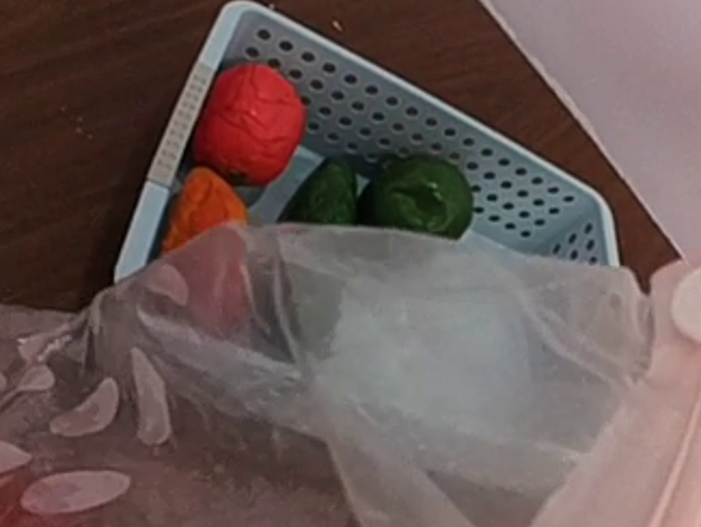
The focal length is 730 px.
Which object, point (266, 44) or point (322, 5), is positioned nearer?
point (266, 44)

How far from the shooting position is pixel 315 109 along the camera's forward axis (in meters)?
0.447

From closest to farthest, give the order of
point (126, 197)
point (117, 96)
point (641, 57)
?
point (126, 197) < point (117, 96) < point (641, 57)

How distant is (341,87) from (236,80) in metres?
0.071

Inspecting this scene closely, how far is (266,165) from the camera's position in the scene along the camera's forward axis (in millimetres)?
400

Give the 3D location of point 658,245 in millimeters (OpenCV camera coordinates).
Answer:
(302, -18, 667)

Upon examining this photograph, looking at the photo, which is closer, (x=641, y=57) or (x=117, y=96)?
(x=117, y=96)

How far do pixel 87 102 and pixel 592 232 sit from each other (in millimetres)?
340

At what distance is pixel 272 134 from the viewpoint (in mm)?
393

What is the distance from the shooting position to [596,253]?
46.8cm

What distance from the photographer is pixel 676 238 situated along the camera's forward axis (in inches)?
28.28

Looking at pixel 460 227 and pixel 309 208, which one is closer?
pixel 309 208

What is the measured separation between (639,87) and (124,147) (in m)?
0.519

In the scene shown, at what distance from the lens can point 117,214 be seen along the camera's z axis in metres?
0.390

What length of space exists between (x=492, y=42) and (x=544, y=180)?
0.845 feet

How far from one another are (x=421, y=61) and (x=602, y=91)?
0.229 m

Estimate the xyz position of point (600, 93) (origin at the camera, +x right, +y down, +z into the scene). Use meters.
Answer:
(0.259, -0.179, 0.715)

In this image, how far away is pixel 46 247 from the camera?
0.359 m

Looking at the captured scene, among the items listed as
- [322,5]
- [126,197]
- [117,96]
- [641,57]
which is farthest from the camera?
[641,57]

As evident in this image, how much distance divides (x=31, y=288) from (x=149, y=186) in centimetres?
9.4

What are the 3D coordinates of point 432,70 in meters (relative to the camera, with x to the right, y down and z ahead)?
(0.068, -0.165, 0.605)

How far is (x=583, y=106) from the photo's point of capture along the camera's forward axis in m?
0.733

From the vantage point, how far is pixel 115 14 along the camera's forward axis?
1.495 ft
